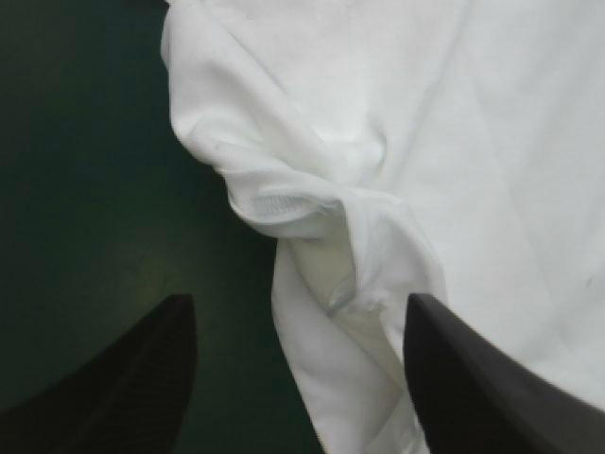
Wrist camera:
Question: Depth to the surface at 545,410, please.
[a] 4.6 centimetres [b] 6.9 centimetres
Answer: [b]

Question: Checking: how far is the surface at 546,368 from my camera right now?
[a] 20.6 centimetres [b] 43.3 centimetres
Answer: [a]

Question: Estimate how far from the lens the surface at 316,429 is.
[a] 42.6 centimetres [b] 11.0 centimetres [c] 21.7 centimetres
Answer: [c]

